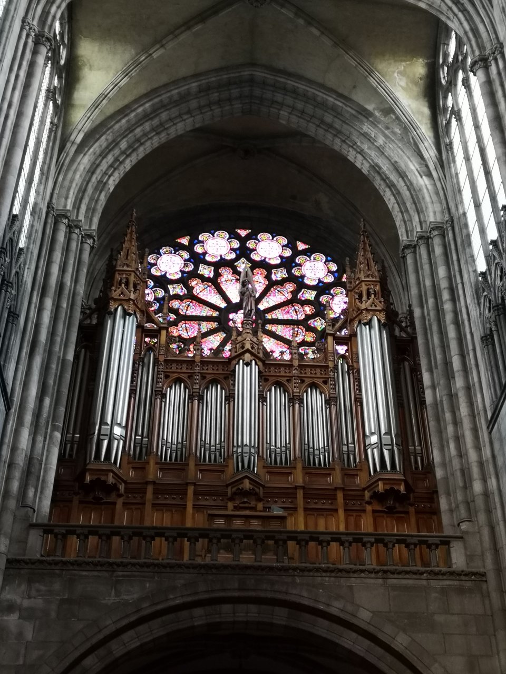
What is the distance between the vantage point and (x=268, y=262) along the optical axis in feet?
64.1

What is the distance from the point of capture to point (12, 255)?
1177 cm

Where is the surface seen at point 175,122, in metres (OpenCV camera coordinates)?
(-1.41, -3.88, 16.70)

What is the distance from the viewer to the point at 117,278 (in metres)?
16.1

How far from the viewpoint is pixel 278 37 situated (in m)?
16.6

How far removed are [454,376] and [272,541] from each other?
3613mm

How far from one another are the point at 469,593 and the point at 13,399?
20.6ft

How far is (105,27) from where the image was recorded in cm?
1602

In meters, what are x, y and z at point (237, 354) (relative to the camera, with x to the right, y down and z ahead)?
(-0.26, 0.30, 15.58)

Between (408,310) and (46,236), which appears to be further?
(408,310)

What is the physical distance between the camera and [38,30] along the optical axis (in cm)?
1265

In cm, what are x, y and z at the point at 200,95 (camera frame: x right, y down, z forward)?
(-96, -441, 1683)

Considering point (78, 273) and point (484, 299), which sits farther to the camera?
point (78, 273)

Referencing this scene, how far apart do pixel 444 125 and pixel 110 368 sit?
702 centimetres

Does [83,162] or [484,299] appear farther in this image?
[83,162]

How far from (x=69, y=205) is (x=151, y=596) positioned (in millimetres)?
6811

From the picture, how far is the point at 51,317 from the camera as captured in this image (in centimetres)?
1368

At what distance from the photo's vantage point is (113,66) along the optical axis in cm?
1608

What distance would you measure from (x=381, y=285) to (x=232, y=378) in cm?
333

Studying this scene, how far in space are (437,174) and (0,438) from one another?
8.38 meters

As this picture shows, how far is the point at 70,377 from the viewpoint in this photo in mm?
14453
